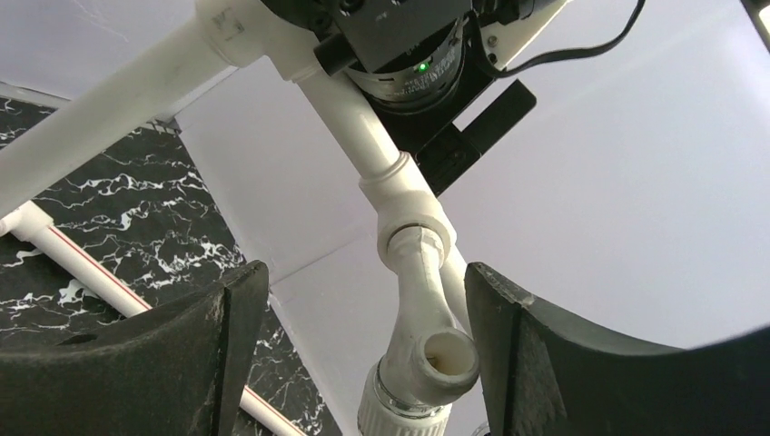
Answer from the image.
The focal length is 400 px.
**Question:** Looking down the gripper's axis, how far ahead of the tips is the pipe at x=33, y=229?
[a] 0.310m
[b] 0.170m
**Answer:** [b]

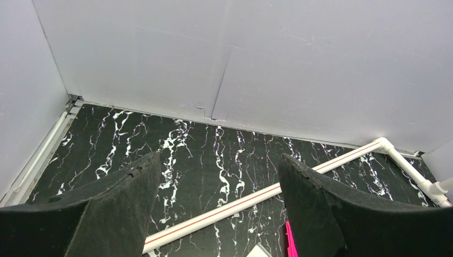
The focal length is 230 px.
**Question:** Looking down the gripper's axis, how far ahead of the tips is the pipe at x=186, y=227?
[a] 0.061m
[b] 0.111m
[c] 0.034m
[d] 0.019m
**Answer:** [a]

